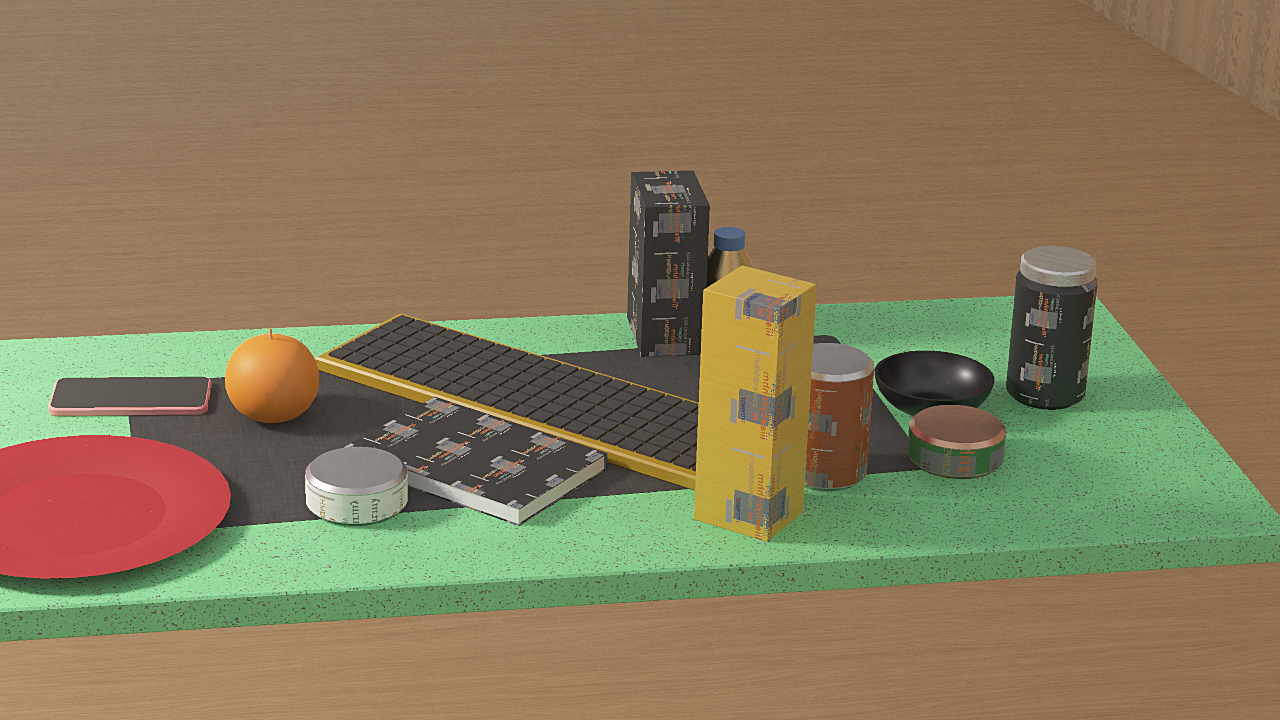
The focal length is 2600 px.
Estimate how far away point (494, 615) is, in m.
3.500
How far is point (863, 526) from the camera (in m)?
2.178
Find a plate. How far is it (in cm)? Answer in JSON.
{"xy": [102, 504], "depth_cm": 216.7}
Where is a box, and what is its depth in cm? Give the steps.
Pixel: (754, 401)
Endpoints: (745, 534), (761, 270)
Size in the image = √((761 - 745)² + (534 - 270)²) = 264 px
Physical size ≈ 22.1 cm
Depth = focal length · physical size / size in the image = 2600 · 22.1 / 264 = 217.7 cm
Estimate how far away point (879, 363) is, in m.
2.396
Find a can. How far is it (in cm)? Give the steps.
Pixel: (956, 441)
Endpoints: (908, 442), (1004, 442)
Size in the image = 1004 - 908 = 96 px
Physical size ≈ 8.3 cm
Depth = focal length · physical size / size in the image = 2600 · 8.3 / 96 = 224.8 cm
